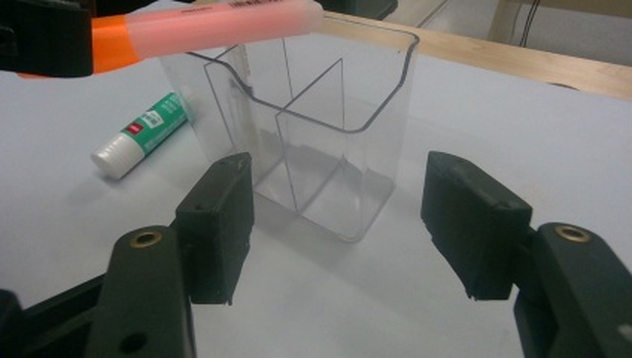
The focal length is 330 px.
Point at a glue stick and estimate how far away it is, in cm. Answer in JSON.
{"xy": [140, 134], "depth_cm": 24.8}
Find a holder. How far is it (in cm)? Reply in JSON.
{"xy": [328, 172], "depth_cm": 15.6}
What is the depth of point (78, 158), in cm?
26.6
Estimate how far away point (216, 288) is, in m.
0.071
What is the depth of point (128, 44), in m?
0.119
